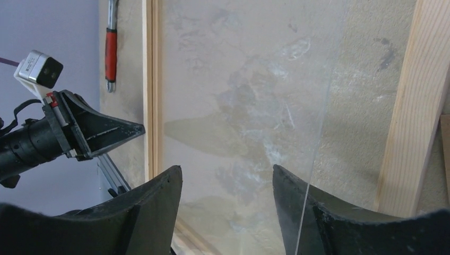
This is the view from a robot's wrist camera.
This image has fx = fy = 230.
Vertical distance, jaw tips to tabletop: 6.5 centimeters
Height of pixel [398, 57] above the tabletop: 0.0 centimeters
